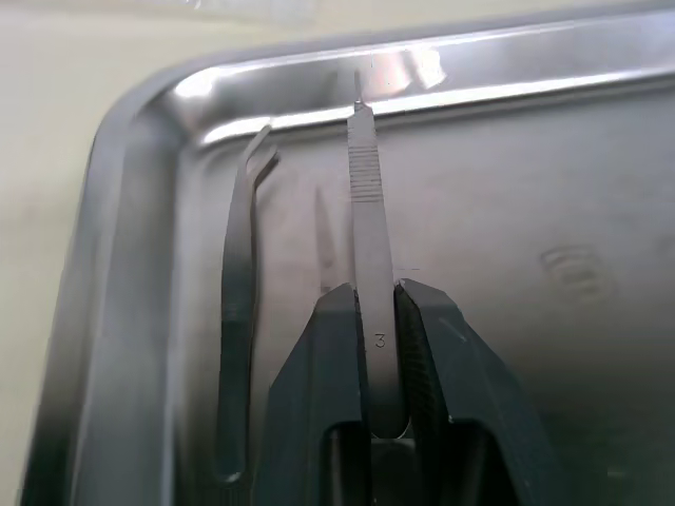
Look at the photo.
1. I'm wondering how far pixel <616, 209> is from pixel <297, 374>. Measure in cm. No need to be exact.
13 cm.
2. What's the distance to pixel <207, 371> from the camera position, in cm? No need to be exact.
11 cm.
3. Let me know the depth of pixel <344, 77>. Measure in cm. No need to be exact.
16 cm.
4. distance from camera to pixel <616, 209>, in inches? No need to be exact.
5 in.
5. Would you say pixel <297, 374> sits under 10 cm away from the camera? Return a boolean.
True
